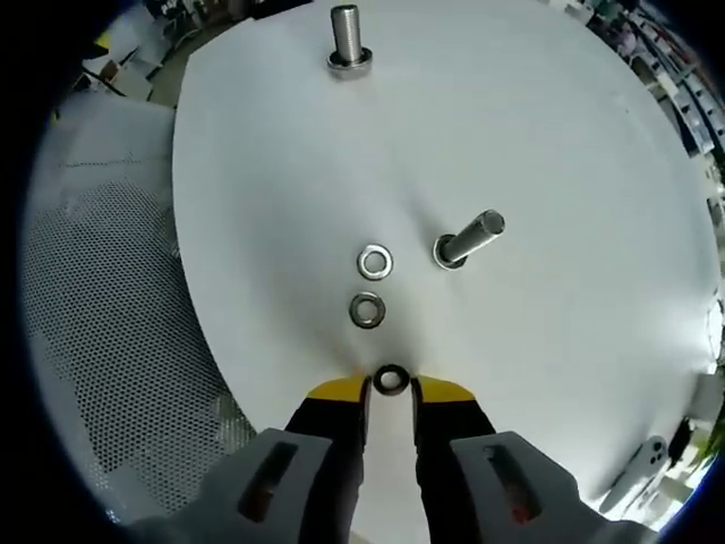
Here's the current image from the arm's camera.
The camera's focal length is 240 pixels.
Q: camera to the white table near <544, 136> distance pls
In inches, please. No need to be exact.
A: Approximately 6in.
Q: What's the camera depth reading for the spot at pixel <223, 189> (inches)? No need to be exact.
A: Approximately 5in.
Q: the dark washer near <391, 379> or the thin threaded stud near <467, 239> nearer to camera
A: The thin threaded stud.
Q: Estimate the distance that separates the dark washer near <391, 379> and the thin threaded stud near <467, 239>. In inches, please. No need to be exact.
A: Approximately 3in.
